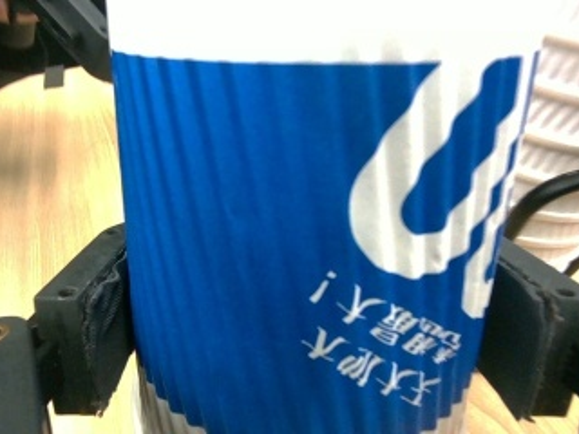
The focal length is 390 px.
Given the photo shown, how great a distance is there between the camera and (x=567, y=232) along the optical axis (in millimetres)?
156

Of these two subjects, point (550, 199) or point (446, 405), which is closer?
point (446, 405)

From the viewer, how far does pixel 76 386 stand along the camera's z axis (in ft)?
0.213

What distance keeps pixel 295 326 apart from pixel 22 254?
10.51 inches

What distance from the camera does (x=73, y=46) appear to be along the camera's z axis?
15.6cm

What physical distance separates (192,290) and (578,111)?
127mm

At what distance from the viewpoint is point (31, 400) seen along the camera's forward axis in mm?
47

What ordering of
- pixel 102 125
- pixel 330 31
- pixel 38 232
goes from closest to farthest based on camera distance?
1. pixel 330 31
2. pixel 38 232
3. pixel 102 125

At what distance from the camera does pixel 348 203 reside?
0.047 m

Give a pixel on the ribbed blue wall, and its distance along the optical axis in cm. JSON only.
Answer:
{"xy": [284, 235], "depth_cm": 4.8}

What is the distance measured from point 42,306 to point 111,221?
0.761ft

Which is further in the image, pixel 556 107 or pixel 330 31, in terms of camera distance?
pixel 556 107

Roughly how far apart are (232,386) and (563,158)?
0.419 ft

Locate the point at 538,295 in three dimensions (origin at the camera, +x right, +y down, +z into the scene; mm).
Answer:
(42, 13, 70)

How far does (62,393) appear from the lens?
0.065m

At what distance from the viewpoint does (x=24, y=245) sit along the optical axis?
0.836 feet

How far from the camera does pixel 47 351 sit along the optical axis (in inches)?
2.35

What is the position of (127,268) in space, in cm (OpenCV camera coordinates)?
(-3.2, 1.0, 7.6)
